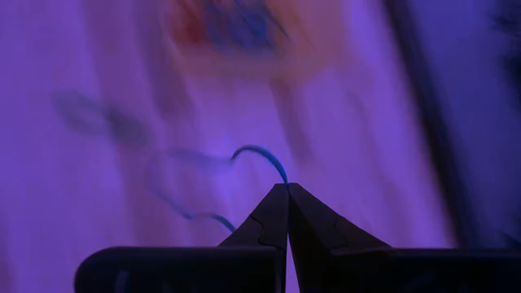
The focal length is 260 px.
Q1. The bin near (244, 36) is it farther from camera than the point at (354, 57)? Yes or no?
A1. no

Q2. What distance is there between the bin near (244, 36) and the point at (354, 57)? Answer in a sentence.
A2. Measured in 3D, the distance from the bin near (244, 36) to the point at (354, 57) is 163 millimetres.

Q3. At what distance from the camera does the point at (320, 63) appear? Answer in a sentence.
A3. In this image, the depth of the point at (320, 63) is roughly 347 millimetres.

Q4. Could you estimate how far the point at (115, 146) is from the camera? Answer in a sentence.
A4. The camera sees the point at (115, 146) at a depth of 241 millimetres.

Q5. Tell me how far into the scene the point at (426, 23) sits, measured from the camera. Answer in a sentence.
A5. The camera is separated from the point at (426, 23) by 421 millimetres.

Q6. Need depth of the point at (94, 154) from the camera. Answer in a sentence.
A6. The depth at the point at (94, 154) is 234 millimetres.

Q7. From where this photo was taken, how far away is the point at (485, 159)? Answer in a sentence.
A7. From the lens, the point at (485, 159) is about 417 millimetres away.

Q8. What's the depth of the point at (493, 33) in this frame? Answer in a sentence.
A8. From the lens, the point at (493, 33) is about 429 millimetres away.

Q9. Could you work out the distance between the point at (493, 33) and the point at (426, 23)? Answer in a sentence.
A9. In the real scene, the point at (493, 33) and the point at (426, 23) are separated by 115 millimetres, point to point.

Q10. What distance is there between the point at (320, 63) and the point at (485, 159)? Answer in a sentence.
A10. The distance separating the point at (320, 63) and the point at (485, 159) is roughly 316 millimetres.

